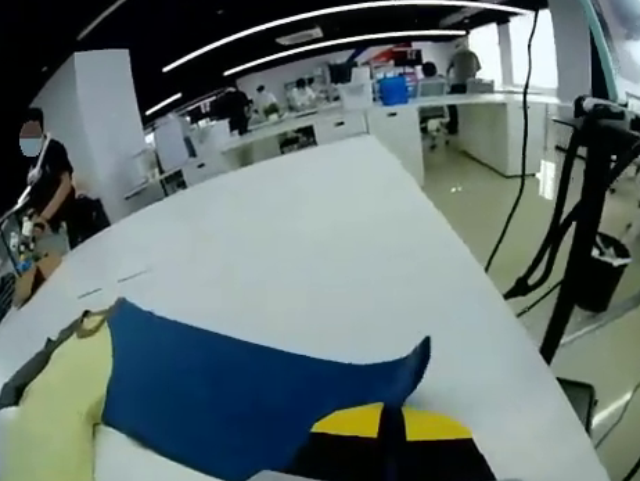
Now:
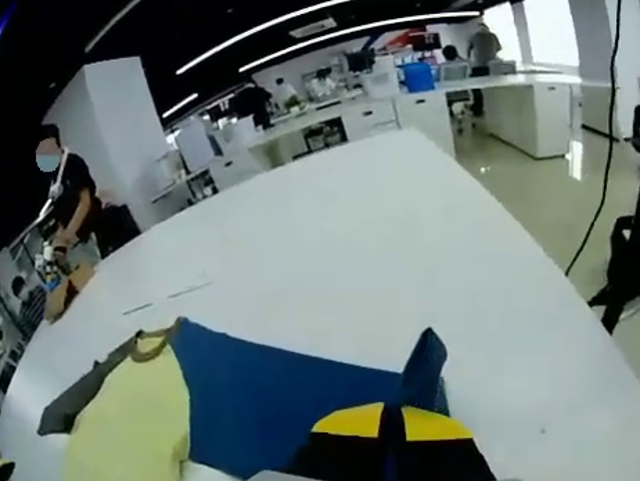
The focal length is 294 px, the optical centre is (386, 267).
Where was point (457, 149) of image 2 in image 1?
[427, 164]
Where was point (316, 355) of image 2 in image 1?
[225, 331]
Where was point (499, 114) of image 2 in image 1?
[472, 131]
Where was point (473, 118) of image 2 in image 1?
[447, 135]
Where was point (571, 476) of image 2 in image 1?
hidden
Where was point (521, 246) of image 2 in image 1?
[446, 237]
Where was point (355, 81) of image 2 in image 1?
[335, 93]
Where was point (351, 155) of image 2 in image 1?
[314, 159]
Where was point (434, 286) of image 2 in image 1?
[346, 272]
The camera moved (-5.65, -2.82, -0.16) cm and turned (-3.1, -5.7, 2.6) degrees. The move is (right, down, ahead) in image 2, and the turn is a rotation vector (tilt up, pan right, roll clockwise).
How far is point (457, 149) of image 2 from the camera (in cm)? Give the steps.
In image 1: (427, 164)
Lens distortion: too large to triangulate
Estimated depth: about 287.8 cm
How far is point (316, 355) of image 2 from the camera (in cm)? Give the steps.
In image 1: (225, 331)
Lens distortion: too large to triangulate
Estimated depth: about 25.1 cm
